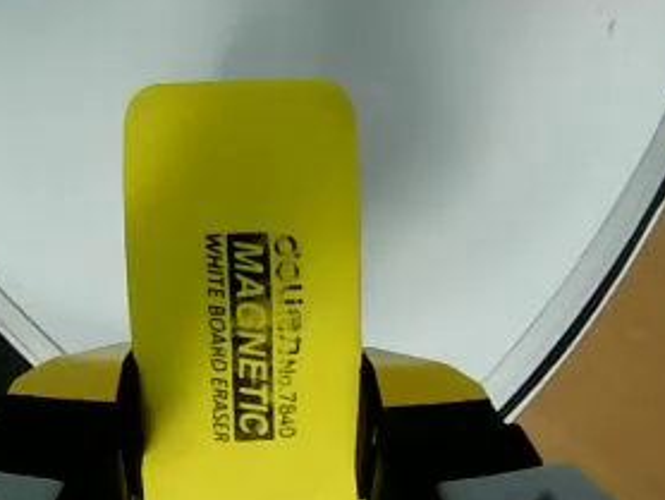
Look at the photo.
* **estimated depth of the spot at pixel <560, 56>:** 18.8 cm.
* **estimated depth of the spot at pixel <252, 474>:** 9.6 cm.
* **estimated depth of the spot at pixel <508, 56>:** 18.7 cm.
